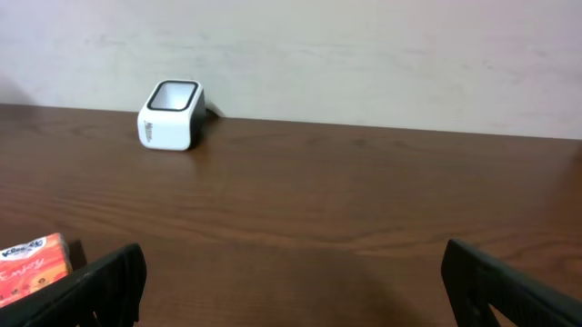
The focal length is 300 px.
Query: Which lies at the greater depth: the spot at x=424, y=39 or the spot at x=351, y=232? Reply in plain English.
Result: The spot at x=424, y=39, it's more distant.
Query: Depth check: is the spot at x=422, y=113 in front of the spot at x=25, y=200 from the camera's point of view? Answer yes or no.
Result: No
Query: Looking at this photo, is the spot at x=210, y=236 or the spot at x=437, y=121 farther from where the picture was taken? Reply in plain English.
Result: Farther: the spot at x=437, y=121
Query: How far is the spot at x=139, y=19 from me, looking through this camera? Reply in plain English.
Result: Looks like 52.8 centimetres.
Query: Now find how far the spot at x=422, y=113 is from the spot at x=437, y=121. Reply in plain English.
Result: Straight line: 3.5 centimetres.
